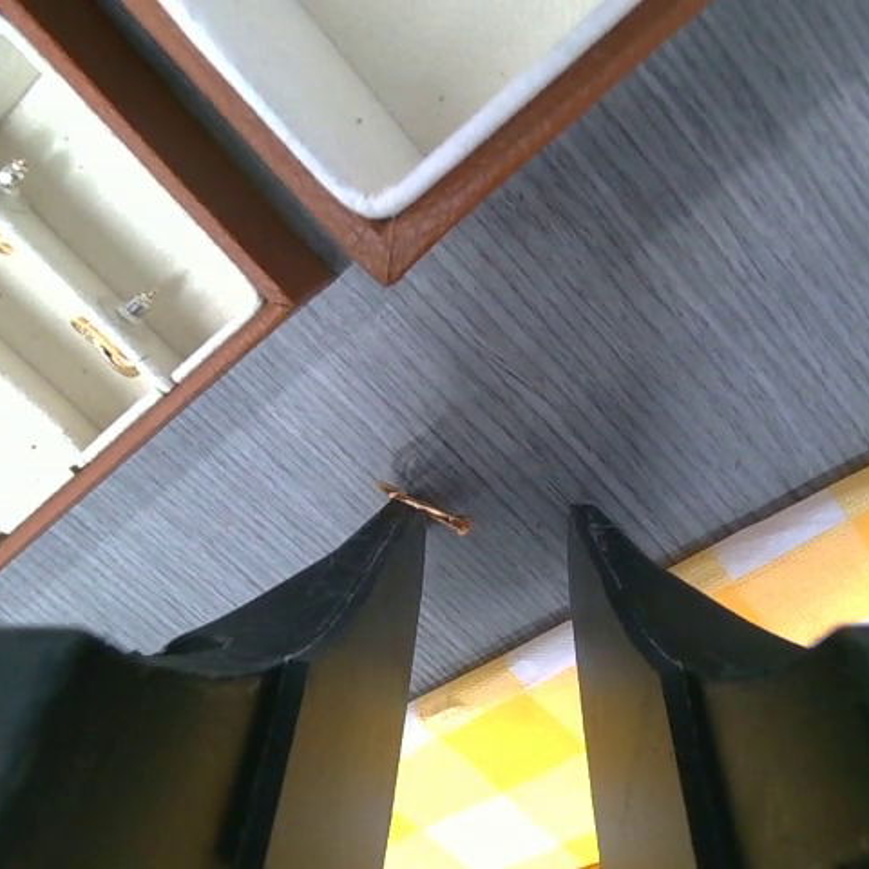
Say how far the tool tip is from the cream-lined tray at x=38, y=372. 9.2 cm
